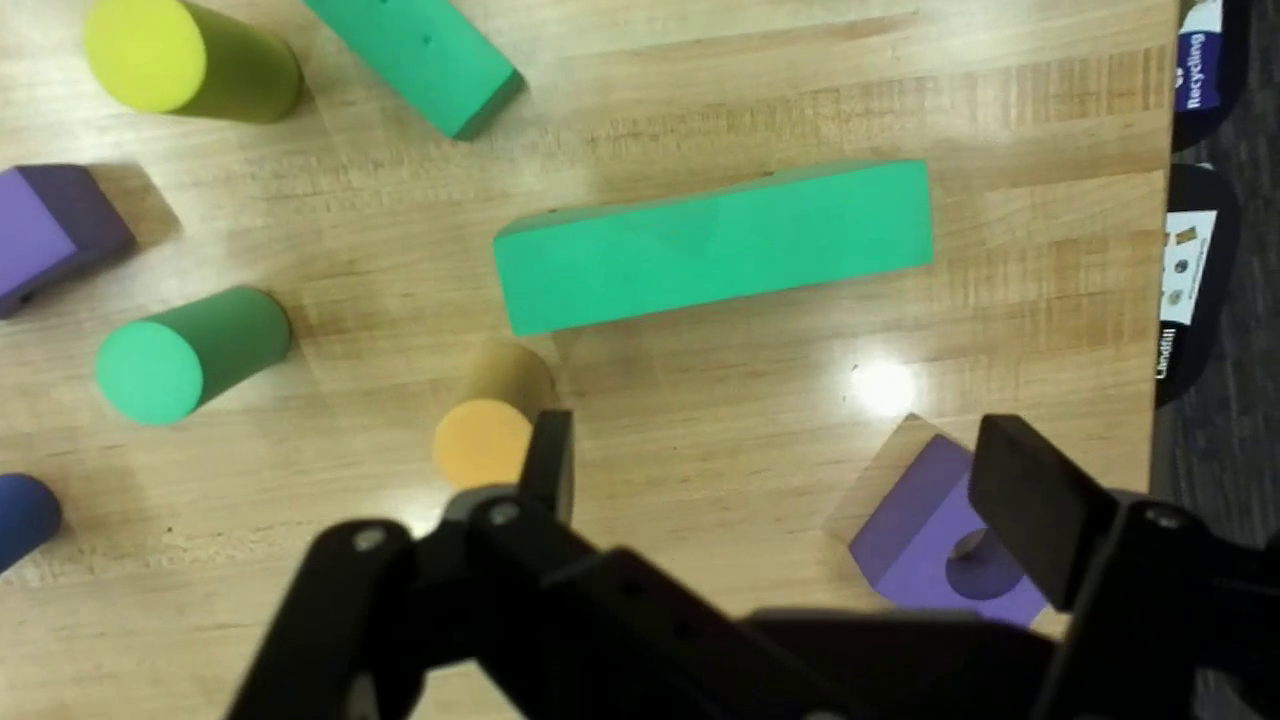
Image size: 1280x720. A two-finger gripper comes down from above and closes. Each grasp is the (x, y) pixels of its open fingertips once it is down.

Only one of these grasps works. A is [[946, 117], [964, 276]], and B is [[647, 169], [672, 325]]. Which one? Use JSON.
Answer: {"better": "B", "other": "misses"}

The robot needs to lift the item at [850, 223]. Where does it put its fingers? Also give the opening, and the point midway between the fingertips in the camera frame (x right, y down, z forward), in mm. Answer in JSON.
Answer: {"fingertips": [[693, 163], [716, 314]], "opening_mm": 59, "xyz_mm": [25, -46, 282]}

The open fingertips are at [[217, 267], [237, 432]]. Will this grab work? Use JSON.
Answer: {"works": true}

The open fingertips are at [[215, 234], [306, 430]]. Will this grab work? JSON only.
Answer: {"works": false, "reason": "slips"}

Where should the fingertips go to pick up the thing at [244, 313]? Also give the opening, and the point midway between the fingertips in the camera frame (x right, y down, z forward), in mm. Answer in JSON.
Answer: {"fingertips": [[155, 284], [236, 420]], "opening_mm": 59, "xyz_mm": [-174, -2, 287]}

